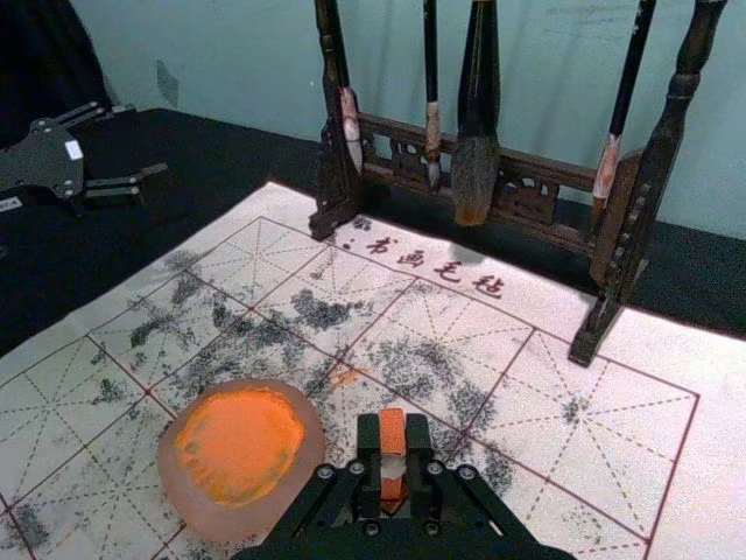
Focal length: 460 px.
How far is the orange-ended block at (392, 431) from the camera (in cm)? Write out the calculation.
Physical size ≈ 1.5 cm
Opposite edges: (391, 408), (393, 455)
Apparent size = √((393 - 391)² + (455 - 408)²) = 47 px
Distance from the camera = focal length × physical size / apparent size = 460 × 1.5 / 47 = 14.7 cm
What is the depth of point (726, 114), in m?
0.321
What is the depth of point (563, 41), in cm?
35.8
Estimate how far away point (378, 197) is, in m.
0.468
